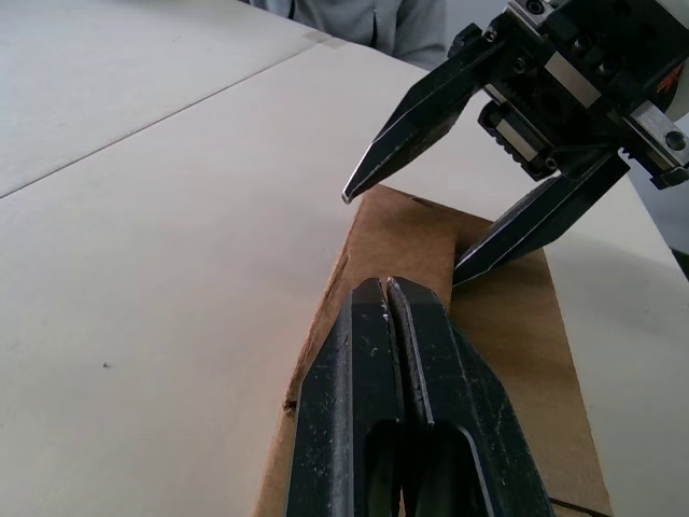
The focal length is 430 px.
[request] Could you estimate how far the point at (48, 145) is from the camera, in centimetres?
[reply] around 22.7 cm
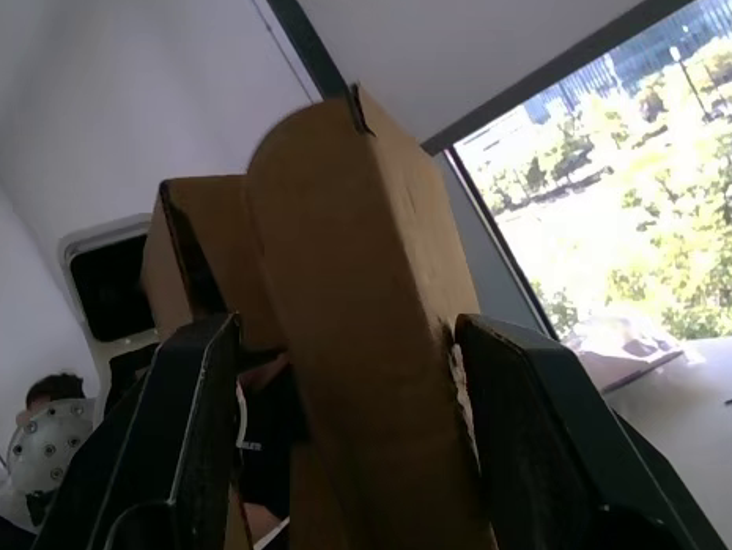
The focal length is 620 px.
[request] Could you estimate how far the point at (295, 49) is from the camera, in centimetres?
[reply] around 95.7 cm
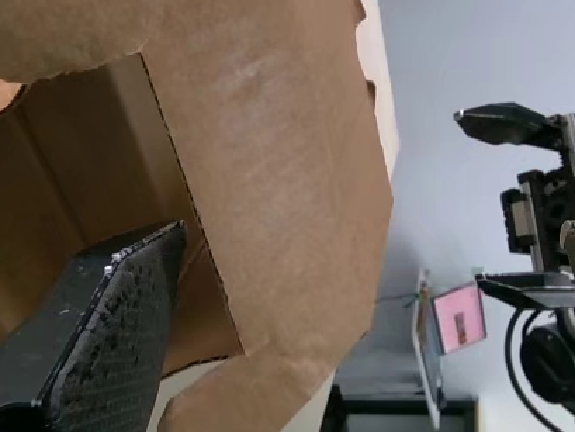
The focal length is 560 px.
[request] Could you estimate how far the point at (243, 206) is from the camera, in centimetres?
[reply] around 9.7 cm
